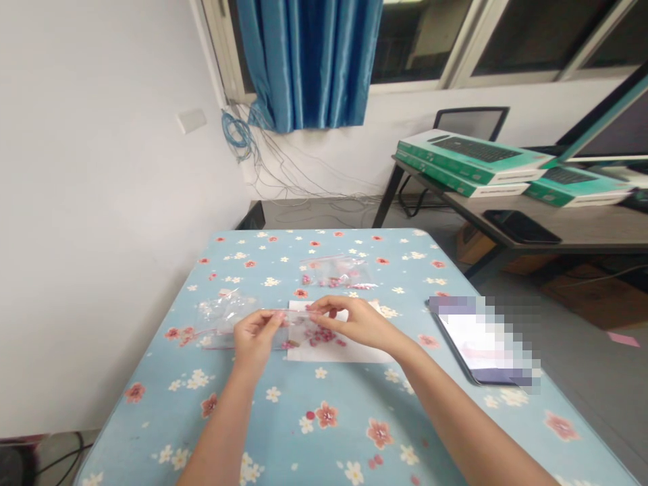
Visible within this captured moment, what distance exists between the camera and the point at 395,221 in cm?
193.6

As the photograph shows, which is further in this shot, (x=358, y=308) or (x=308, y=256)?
(x=308, y=256)

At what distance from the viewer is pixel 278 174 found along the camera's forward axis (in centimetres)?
188.2

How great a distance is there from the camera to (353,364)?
33.9 cm

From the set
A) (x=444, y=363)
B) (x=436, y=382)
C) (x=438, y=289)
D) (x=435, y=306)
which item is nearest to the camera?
(x=436, y=382)

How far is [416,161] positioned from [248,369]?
1.014 m

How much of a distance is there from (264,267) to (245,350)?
252 mm

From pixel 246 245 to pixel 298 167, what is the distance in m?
1.564

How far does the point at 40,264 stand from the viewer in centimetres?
44.6

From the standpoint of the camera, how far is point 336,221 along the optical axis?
1838 millimetres

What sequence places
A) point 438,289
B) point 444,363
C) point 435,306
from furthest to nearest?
1. point 438,289
2. point 435,306
3. point 444,363

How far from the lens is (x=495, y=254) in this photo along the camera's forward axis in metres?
0.580

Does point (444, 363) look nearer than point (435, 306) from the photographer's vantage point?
Yes

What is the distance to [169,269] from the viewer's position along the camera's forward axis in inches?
24.56

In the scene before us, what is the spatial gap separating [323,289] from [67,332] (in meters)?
0.636

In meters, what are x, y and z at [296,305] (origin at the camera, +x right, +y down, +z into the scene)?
(-0.055, 0.159, 0.409)

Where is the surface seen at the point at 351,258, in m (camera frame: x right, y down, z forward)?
(0.057, 0.050, 0.523)

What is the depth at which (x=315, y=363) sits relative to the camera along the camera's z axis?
0.332m

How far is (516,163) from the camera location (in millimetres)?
673

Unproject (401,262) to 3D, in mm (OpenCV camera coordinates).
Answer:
(169, 60, 535)

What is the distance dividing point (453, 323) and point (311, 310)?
0.261 metres

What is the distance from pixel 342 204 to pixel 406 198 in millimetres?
566
